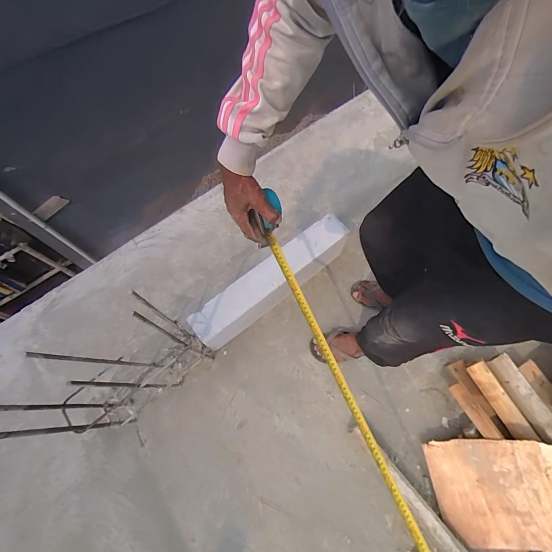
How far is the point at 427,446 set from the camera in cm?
97.7

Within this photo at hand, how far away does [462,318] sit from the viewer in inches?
20.20

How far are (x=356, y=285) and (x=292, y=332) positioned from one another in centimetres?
29.8

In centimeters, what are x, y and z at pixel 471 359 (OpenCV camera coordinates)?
(64.0, 27.4, 105.1)

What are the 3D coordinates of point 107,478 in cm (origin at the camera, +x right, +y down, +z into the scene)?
(-55.3, 66.2, 104.9)

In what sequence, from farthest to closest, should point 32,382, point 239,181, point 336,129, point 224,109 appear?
point 336,129 > point 32,382 > point 239,181 > point 224,109

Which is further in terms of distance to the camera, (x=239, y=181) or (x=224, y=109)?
(x=239, y=181)

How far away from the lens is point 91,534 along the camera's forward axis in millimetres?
989

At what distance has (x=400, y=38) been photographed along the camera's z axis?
225 millimetres

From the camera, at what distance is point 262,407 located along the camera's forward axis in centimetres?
108.9

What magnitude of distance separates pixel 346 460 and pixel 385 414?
194 mm

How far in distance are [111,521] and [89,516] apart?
70 mm

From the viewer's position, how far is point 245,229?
595 millimetres

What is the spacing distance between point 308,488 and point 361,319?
56.5 centimetres

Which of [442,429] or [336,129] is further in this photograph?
[336,129]

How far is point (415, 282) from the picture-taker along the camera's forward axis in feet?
1.939

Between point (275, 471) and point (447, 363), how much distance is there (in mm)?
670

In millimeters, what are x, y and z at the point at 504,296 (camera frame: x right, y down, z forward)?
(343, 31, 481)

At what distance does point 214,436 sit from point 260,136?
0.948 m

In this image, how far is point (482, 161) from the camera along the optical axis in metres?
0.229

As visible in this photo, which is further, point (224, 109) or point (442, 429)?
point (442, 429)

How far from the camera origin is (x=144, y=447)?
1064 millimetres

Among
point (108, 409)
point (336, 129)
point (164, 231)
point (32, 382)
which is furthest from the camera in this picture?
point (336, 129)
